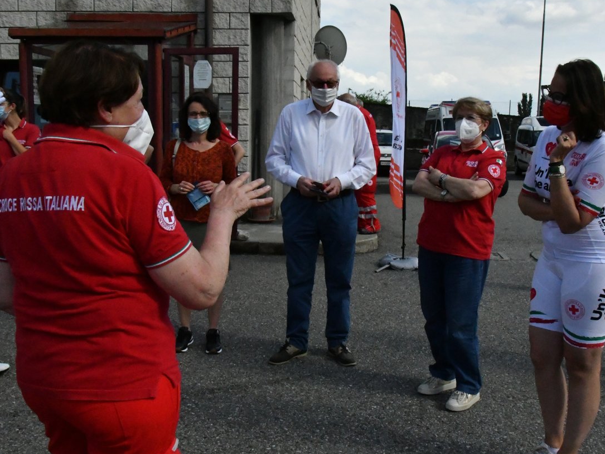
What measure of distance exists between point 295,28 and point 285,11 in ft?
2.00

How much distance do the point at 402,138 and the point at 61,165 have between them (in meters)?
6.63

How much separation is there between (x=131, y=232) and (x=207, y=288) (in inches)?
10.0

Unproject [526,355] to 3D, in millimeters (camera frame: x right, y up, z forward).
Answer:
(1634, -937, 4664)

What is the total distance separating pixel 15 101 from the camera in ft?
15.7

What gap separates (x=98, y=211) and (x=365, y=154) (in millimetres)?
3333

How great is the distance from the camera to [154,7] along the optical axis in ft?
32.9

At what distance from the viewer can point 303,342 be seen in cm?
462

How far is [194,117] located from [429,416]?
2711mm

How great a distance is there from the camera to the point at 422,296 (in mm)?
3928

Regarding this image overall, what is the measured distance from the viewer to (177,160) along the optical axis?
4840 millimetres

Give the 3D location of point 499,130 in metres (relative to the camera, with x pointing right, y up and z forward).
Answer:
(5.84, 2.87, 19.11)

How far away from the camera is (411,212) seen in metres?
13.5

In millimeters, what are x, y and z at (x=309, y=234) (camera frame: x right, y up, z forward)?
(53, -53, 4560)

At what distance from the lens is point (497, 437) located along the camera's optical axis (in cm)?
340

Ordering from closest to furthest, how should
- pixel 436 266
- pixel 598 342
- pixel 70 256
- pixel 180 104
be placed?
pixel 70 256 → pixel 598 342 → pixel 436 266 → pixel 180 104

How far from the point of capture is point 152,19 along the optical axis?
9821 mm

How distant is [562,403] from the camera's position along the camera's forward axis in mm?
2986

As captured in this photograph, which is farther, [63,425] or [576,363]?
[576,363]

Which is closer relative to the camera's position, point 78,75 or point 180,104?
point 78,75

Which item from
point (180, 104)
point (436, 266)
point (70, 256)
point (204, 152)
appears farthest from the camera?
point (180, 104)

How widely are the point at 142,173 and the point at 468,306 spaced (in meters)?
2.55

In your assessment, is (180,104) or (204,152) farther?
(180,104)
